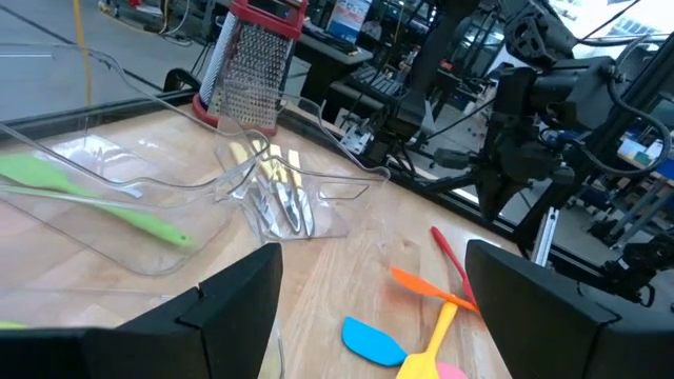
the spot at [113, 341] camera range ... 4.0 centimeters
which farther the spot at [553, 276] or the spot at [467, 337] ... the spot at [467, 337]
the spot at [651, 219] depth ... 349.9 centimeters
